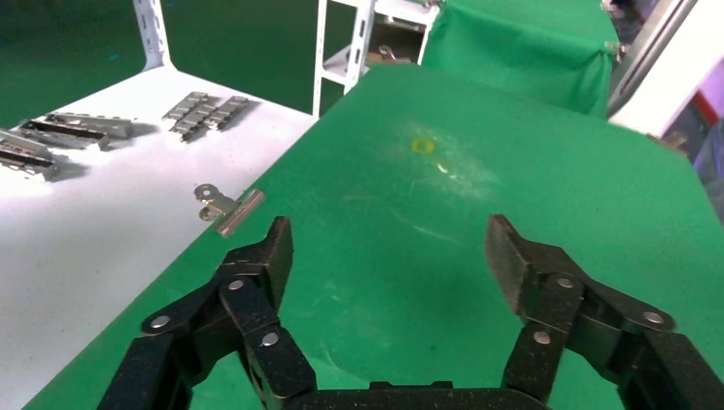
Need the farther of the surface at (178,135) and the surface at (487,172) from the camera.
The surface at (178,135)

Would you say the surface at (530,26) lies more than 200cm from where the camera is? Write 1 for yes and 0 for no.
0

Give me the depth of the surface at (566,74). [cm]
117.6cm

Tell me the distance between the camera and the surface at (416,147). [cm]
54.9cm

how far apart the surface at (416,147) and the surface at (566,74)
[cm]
91.2cm

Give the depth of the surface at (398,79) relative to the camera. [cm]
71.0cm

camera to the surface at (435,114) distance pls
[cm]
63.0cm

